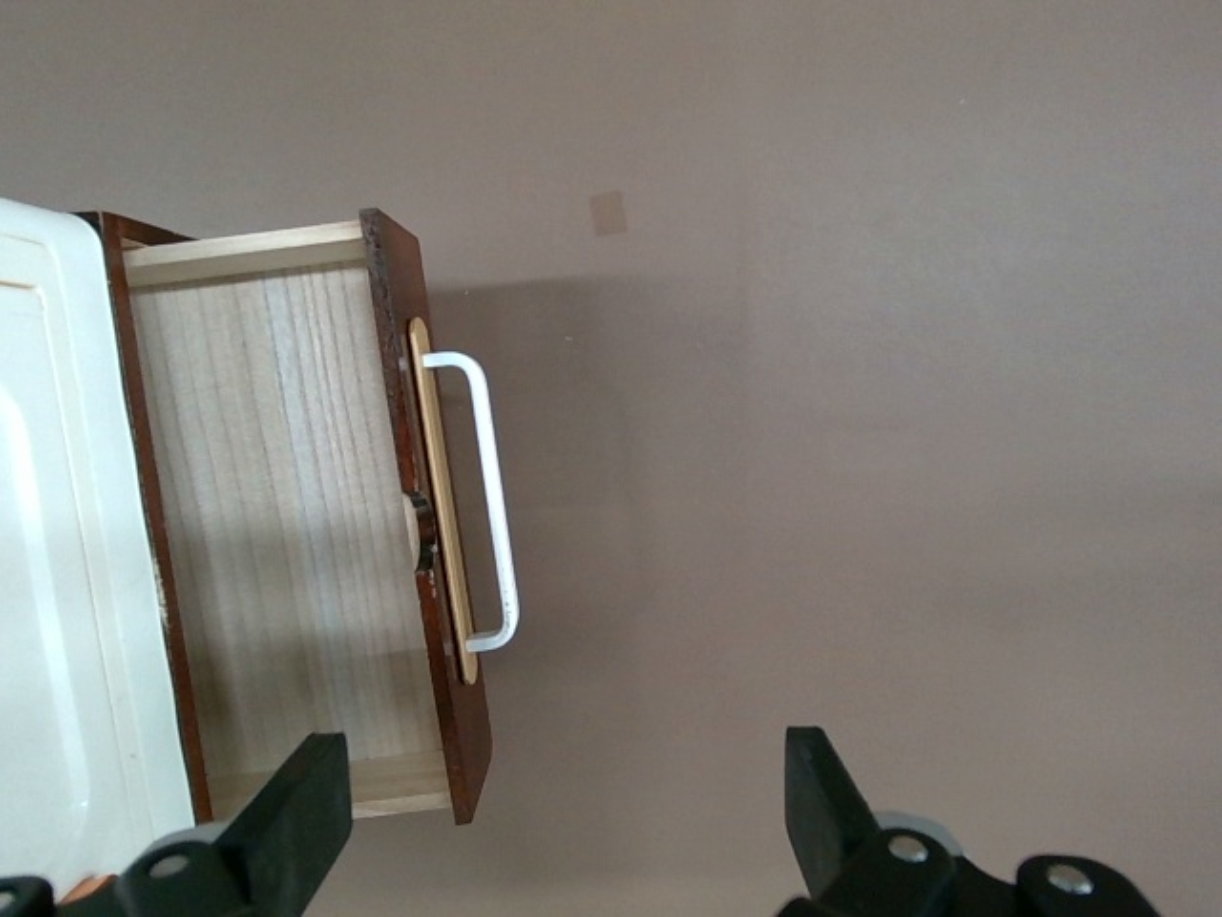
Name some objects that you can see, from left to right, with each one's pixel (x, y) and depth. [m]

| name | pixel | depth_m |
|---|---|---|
| white plastic tray | [92, 770] | 0.316 |
| wooden drawer cabinet | [279, 388] | 0.403 |

